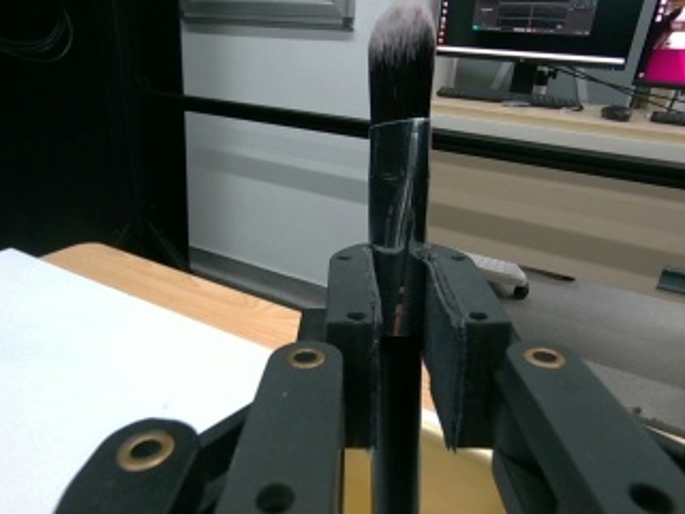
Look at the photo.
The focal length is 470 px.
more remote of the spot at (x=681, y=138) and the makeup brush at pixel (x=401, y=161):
spot at (x=681, y=138)
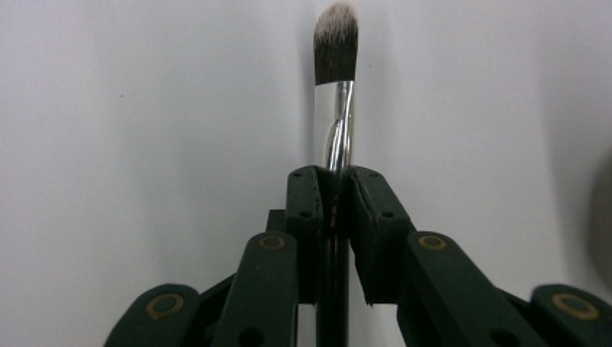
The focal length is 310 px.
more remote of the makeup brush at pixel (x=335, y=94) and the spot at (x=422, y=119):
spot at (x=422, y=119)
